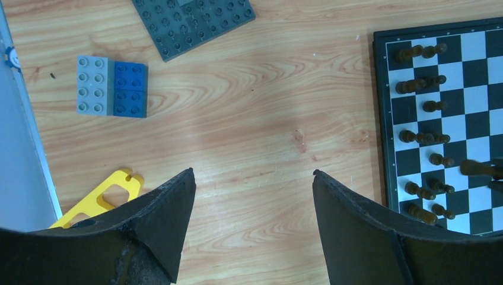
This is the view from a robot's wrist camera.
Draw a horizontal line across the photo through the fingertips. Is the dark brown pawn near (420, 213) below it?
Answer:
Yes.
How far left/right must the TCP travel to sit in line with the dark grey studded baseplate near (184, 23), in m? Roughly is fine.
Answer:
0.09 left
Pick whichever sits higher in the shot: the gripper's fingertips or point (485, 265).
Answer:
The gripper's fingertips.
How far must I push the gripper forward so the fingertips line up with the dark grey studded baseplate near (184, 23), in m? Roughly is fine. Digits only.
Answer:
0.23
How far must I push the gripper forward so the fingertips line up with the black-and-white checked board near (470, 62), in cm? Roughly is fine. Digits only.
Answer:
22
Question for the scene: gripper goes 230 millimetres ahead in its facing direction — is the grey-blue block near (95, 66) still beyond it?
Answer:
No.
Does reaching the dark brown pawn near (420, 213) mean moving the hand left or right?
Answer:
right
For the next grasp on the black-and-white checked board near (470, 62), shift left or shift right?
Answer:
right
